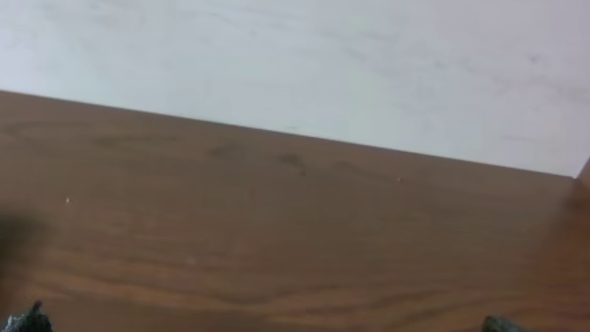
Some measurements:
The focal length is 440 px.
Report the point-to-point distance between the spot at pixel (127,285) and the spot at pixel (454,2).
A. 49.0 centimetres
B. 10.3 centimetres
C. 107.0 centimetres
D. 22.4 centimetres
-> A. 49.0 centimetres
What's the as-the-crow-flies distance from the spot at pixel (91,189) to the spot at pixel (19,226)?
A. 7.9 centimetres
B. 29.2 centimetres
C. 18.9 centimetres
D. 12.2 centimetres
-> A. 7.9 centimetres
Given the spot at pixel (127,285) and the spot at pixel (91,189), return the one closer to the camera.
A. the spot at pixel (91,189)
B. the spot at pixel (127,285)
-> B. the spot at pixel (127,285)
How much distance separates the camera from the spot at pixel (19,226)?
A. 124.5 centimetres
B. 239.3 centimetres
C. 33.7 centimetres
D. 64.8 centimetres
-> C. 33.7 centimetres
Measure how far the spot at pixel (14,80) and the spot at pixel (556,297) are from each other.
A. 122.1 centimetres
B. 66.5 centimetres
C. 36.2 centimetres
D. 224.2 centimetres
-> B. 66.5 centimetres
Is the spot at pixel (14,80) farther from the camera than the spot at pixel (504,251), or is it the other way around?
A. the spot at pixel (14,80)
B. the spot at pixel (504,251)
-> A. the spot at pixel (14,80)
